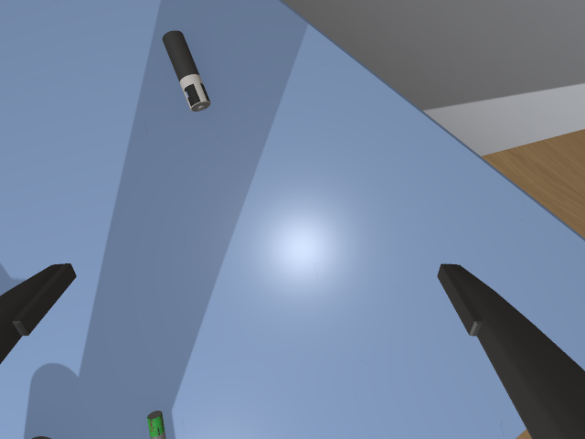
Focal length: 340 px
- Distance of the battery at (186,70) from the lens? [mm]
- 218 mm.
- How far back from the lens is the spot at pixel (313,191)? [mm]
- 226 mm.
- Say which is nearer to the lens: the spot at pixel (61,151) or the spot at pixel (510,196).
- The spot at pixel (510,196).
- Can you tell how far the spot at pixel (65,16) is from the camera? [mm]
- 242 mm.
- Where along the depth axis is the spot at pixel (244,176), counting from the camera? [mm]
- 232 mm.
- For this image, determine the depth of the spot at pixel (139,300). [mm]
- 252 mm.
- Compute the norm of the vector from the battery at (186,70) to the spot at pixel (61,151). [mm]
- 118 mm.
